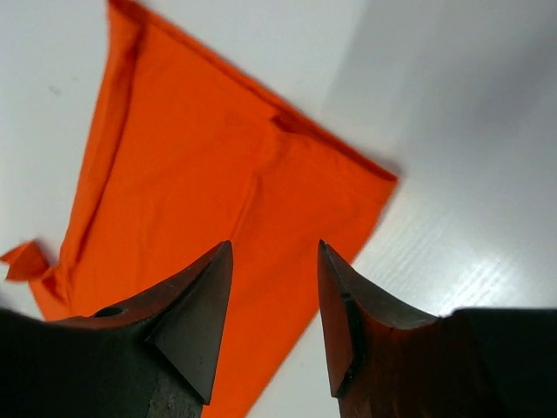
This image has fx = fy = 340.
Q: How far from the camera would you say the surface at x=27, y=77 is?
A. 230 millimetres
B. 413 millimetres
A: B.
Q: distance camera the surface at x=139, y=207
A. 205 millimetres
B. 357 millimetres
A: B.
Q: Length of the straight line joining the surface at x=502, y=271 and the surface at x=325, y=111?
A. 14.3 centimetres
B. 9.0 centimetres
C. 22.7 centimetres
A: A.
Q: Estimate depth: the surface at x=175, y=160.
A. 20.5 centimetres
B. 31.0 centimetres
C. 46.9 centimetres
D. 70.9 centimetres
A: B.
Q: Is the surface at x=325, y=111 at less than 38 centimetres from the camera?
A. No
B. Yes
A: B.
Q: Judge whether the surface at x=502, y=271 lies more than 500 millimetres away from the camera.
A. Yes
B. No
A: B.
